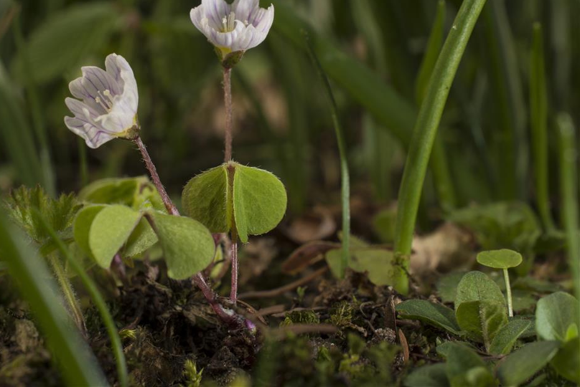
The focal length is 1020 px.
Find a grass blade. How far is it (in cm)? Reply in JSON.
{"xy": [539, 127], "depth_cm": 25.2}
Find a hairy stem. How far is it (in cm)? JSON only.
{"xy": [175, 212], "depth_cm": 19.5}
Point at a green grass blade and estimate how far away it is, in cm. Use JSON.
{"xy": [340, 158], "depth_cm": 22.9}
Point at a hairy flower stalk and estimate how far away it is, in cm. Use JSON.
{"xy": [229, 50], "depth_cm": 19.2}
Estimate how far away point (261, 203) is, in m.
0.193
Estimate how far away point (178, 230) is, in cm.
18.0
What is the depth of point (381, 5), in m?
0.261
